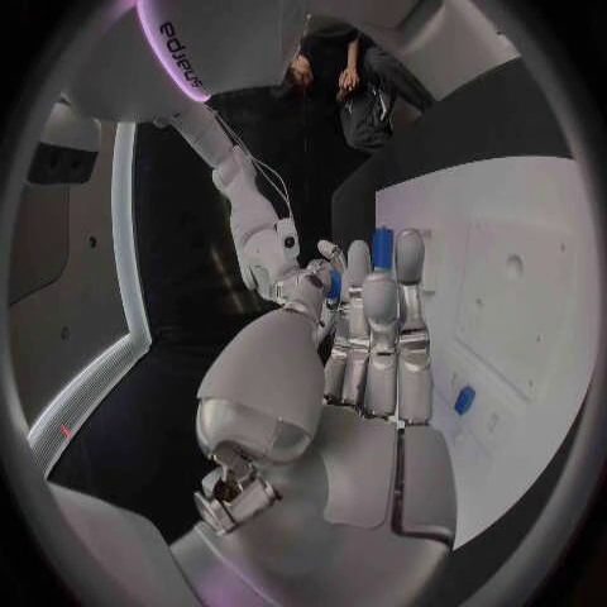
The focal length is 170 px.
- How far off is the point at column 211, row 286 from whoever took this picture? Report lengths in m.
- around 1.40 m
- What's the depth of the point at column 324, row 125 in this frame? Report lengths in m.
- around 1.10 m
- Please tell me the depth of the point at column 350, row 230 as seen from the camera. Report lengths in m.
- around 0.50 m
